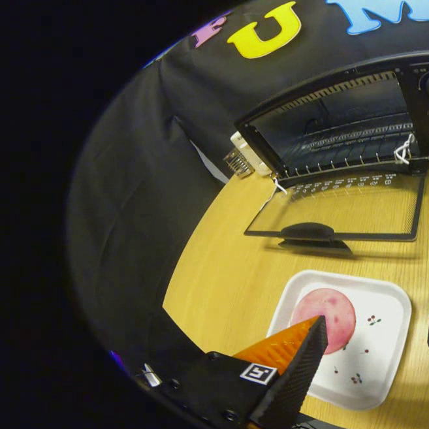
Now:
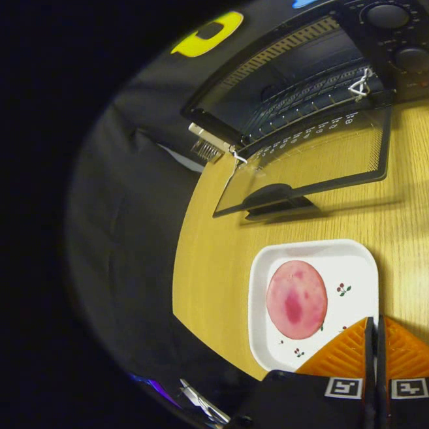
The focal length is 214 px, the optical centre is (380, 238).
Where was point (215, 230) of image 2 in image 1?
[236, 244]
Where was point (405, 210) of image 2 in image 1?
[422, 266]
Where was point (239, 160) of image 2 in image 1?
[278, 188]
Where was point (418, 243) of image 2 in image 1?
[427, 293]
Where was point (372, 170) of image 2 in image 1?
[405, 232]
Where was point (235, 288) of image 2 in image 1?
[248, 303]
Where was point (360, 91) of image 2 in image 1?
[402, 157]
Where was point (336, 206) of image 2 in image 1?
[364, 252]
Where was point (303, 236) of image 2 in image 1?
[330, 272]
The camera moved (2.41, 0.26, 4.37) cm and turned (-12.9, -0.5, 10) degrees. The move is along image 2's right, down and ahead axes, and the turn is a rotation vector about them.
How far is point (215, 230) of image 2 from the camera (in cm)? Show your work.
In image 1: (236, 244)
Lens distortion: too large to triangulate
Depth by eye ≈ 30.5 cm
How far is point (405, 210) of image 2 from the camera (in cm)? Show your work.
In image 1: (422, 266)
Lens distortion: too large to triangulate
Depth by eye ≈ 17.0 cm
